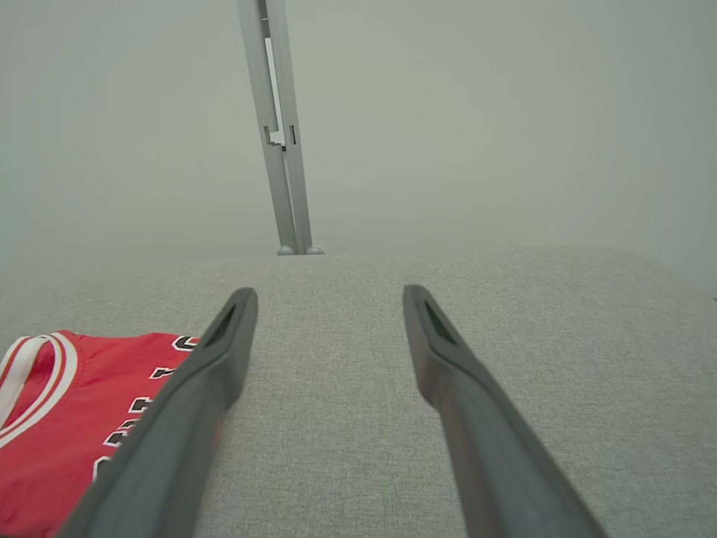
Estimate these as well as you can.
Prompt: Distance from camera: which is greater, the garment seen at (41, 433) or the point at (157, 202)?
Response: The point at (157, 202).

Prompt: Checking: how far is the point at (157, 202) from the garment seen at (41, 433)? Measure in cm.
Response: About 66.8 cm.

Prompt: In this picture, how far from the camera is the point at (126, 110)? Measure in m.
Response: About 0.693 m.

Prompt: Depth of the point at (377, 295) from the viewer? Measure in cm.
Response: About 41.3 cm.

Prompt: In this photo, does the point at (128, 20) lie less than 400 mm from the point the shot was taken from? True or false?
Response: False.

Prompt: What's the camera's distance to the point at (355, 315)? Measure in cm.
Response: About 38.0 cm.

